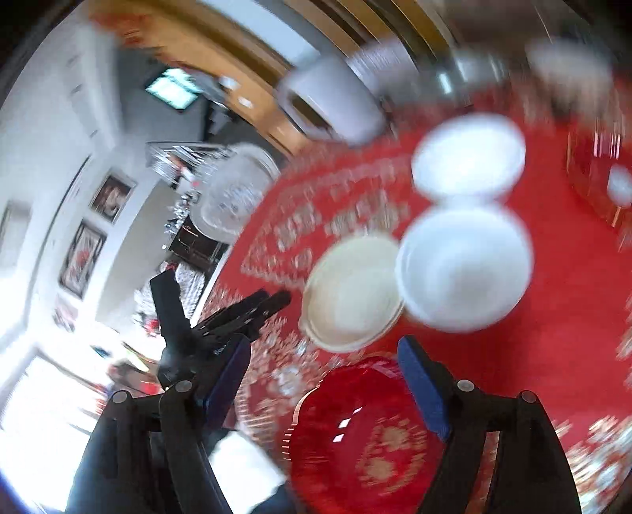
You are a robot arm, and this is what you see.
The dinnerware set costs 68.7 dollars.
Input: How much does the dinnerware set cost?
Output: The dinnerware set costs 68.7 dollars.
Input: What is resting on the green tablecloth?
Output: The tablecloth is red, not green; it holds bowls and plates.
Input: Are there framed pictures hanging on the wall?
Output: Yes, framed pictures hang on the white wall to the left.
Input: Estimate how far from the lens the spot at (225, 189) is. Round it. Don't use digits.
Output: One hundred five centimetres
Input: Quick one: depth of the red plate at (356, 427)? Round it. Don't use digits.
Output: Twenty-two centimetres
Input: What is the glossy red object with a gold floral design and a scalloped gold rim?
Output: It is a decorative red plate.
Input: I'd like the distance from the camera to the spot at (185, 158). Round it. Don't use digits.
Output: Two hundred fifty-seven centimetres
Input: Find the distance between the spot at (437, 221) and the camera. Round it. Don't use digits.
Output: Twenty-four centimetres
